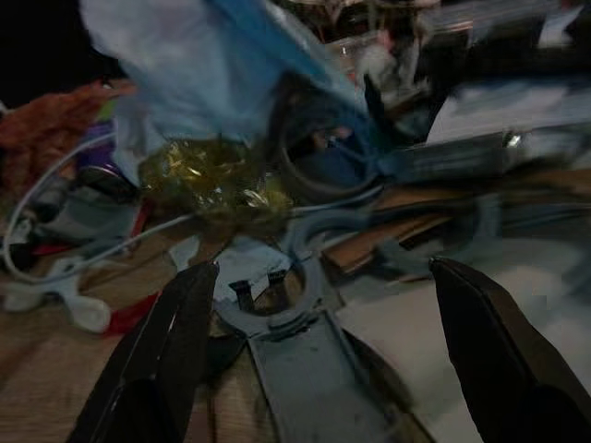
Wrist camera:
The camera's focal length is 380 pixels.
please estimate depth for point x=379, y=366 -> Its depth is about 16.7 cm.
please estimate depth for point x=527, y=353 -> Its depth is about 6.9 cm.
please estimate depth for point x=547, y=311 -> Its depth is about 16.3 cm.
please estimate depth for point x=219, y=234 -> Its depth is about 27.5 cm.
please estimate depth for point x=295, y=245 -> Its depth is about 24.1 cm.
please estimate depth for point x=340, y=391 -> Its depth is about 16.6 cm.
